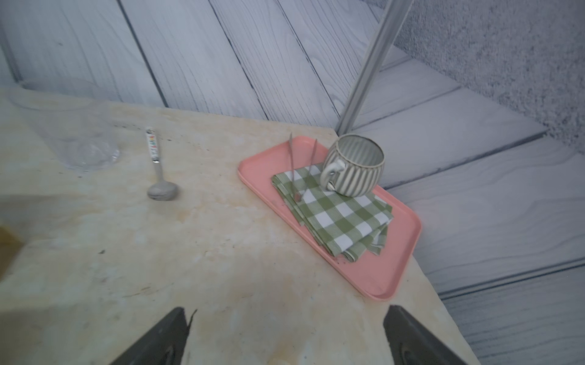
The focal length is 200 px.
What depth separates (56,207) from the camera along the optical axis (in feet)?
0.774

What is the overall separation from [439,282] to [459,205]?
0.126m

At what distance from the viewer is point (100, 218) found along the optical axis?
24.1 cm

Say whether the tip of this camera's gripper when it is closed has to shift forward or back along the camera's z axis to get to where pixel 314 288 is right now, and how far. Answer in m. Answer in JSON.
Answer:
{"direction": "forward", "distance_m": 0.155}

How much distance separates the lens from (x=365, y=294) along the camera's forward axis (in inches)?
10.00

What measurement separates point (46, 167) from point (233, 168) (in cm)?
23.7

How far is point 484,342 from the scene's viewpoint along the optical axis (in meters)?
0.282

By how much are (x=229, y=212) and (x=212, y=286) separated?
0.312 ft

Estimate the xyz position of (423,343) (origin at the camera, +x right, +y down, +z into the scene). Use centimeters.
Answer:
(4.4, 4.7, 6.6)

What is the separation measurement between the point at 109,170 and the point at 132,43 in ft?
0.827

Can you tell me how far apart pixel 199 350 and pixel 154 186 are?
201mm

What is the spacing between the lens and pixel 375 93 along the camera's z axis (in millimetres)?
478

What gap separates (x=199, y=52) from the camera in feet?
1.375

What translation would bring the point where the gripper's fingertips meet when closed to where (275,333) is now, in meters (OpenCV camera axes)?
(-0.014, 0.087, 0.115)

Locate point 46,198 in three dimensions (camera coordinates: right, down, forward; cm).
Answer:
(-28.6, 0.9, 24.1)

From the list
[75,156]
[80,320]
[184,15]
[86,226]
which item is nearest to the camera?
[80,320]

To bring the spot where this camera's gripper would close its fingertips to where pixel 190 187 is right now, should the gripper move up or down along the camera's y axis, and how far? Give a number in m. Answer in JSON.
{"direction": "up", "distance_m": 0.053}

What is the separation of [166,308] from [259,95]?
1.437 feet

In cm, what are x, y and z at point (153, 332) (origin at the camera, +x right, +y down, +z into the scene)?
(-4.7, 4.6, 7.1)

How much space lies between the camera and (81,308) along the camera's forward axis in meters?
0.185

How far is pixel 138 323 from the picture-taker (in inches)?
7.40

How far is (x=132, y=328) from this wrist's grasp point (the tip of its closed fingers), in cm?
18.1

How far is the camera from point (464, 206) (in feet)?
1.107

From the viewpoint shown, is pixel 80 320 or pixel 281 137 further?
pixel 281 137

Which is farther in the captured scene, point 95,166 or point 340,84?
point 340,84

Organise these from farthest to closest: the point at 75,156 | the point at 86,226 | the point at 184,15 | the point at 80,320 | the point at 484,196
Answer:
the point at 184,15 > the point at 484,196 > the point at 75,156 > the point at 86,226 > the point at 80,320

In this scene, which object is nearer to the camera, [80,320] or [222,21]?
[80,320]
